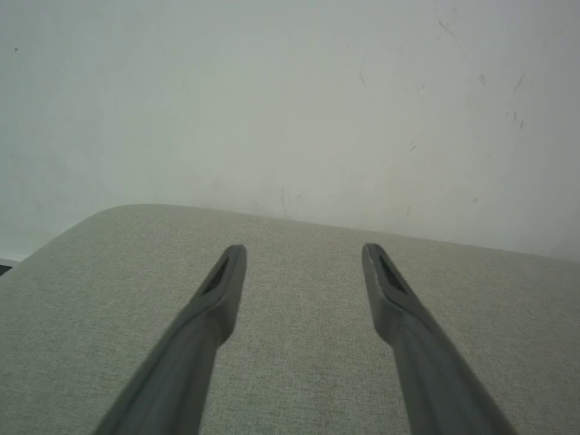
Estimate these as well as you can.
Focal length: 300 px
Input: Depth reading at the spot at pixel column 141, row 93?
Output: Around 56 centimetres
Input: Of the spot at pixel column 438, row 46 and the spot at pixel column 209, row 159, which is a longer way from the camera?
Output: The spot at pixel column 209, row 159
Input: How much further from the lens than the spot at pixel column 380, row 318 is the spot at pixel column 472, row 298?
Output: Around 25 centimetres
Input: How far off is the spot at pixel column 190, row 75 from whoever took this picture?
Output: Around 53 centimetres
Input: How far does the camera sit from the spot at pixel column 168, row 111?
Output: Around 57 centimetres
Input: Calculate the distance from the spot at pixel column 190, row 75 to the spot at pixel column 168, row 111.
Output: Around 8 centimetres
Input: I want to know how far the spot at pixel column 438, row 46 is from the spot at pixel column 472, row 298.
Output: Around 39 centimetres
